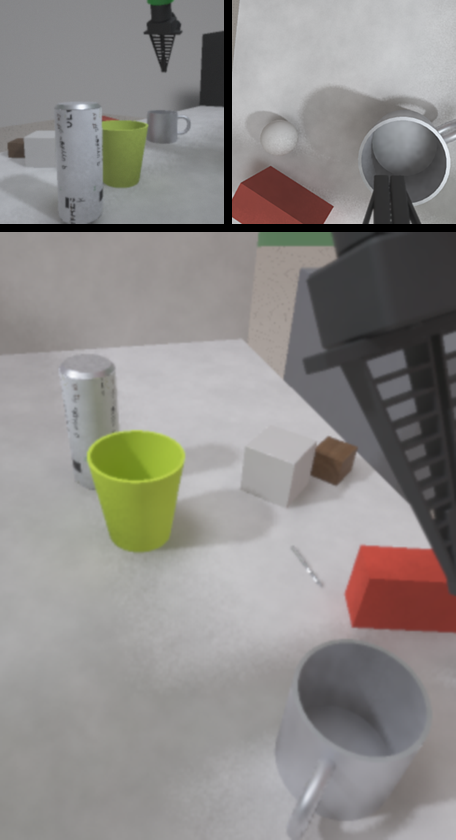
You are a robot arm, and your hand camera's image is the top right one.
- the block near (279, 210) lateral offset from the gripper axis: left 106 mm
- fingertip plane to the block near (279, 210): 78 mm
